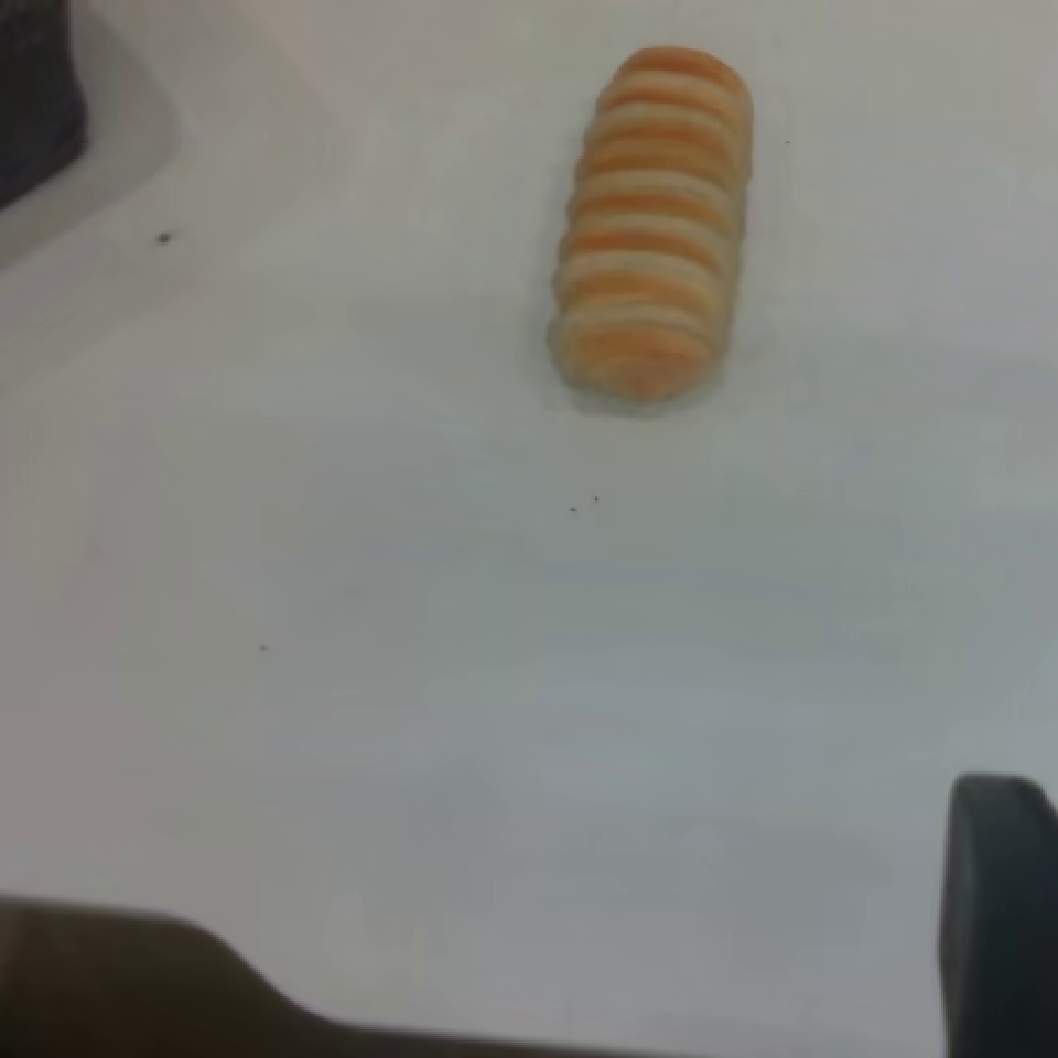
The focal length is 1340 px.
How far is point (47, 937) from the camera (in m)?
0.402
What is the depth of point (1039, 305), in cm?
51.3
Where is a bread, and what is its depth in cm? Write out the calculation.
Location: (651, 247)
Endpoints: (570, 213), (742, 237)
Size in the image = sqrt((742 - 570)^2 + (237 - 213)^2) = 174 px
Actual size ≈ 6.3 cm
Distance = focal length * actual size / size in the image = 1340 * 6.3 / 174 = 48.5 cm
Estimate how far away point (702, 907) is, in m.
0.412
